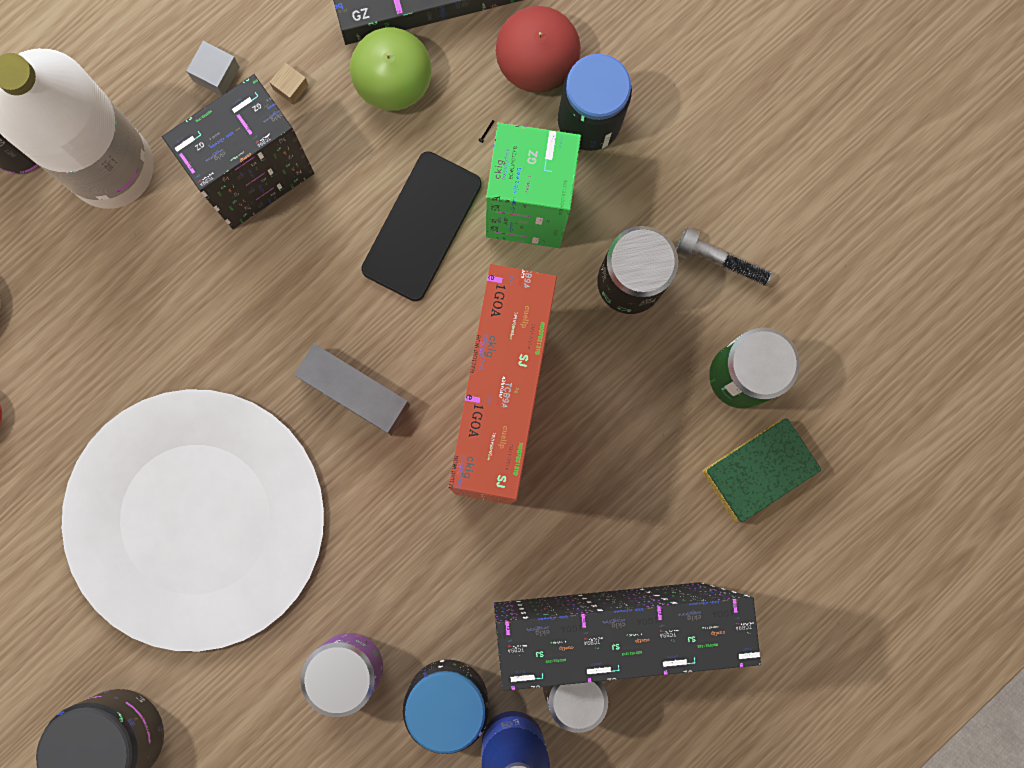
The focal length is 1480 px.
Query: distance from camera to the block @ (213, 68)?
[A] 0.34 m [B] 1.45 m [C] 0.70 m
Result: [B]
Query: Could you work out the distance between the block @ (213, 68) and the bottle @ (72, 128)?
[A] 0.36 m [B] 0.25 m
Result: [B]
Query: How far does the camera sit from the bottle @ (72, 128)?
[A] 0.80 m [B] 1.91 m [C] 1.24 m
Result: [C]
